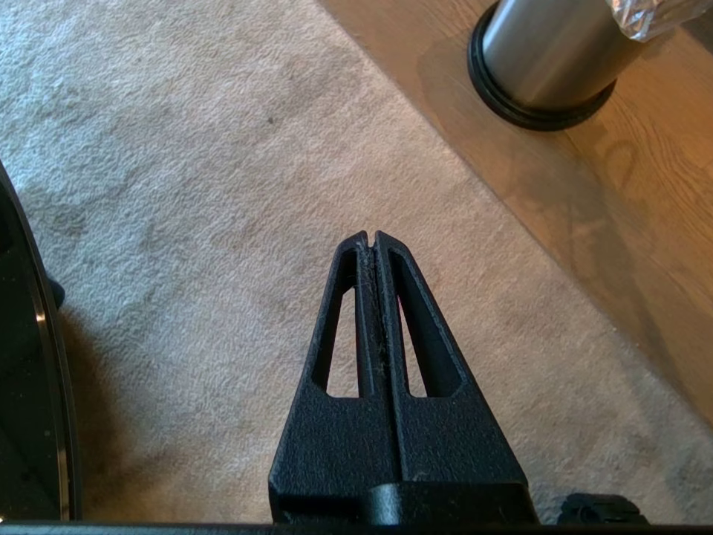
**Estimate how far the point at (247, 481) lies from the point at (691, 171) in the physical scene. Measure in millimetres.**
~788 mm

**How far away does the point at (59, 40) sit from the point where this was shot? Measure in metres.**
I'd say 0.733 m.

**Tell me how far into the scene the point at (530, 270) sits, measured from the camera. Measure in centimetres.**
The camera is 71.2 cm from the point at (530, 270).

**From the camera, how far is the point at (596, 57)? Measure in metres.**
0.617 m from the camera.

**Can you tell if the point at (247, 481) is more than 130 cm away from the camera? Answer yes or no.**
no

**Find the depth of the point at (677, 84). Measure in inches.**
I'd say 30.9 in.

